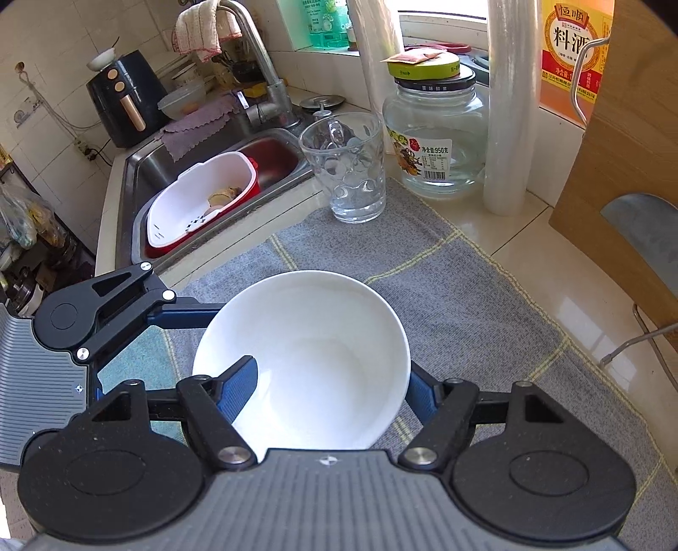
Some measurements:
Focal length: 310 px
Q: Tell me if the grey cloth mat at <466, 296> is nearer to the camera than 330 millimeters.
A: Yes
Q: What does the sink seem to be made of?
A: It seems to be made of stainless steel.
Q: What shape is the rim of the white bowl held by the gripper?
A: Round
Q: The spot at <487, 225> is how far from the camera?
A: 294 millimeters
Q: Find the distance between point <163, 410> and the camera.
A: 82 millimeters
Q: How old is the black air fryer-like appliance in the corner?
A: The photo can't show how old that appliance is.
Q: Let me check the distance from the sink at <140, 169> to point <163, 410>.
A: 888 millimeters
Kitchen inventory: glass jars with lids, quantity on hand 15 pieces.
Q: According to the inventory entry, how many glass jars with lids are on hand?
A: The entry lists 15 pieces on hand.
